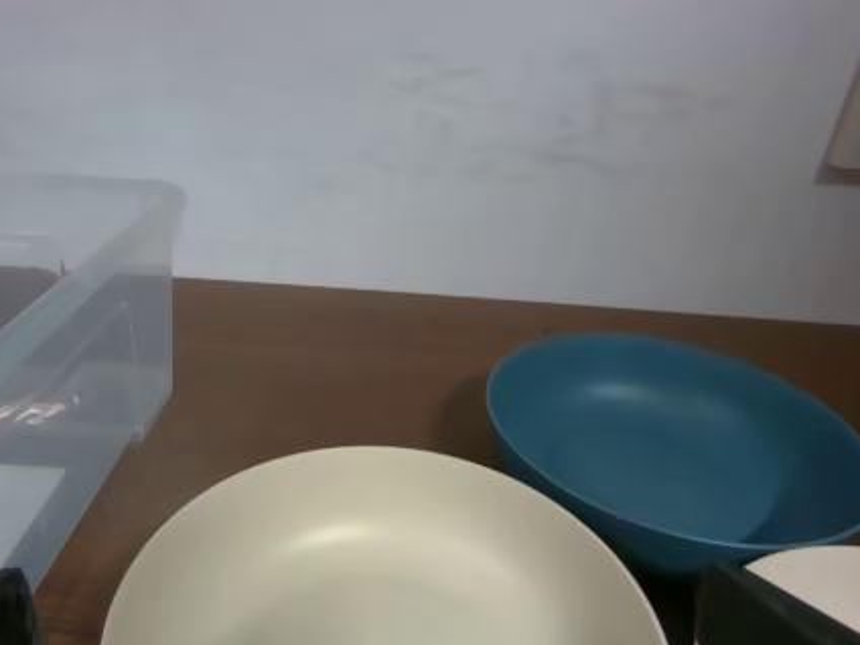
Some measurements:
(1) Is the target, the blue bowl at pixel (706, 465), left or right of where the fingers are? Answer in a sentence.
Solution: The blue bowl at pixel (706, 465) lies to the gripper's right.
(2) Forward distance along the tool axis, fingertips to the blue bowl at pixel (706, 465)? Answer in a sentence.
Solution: Along the gripper's pointing direction, the blue bowl at pixel (706, 465) lies ahead of the fingertips by 27.2 centimeters.
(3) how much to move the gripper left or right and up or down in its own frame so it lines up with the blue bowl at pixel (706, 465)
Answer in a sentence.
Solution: The gripper should go 21.8 centimeters to the right and 15.5 centimeters down.
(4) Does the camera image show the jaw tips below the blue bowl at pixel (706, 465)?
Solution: Yes.
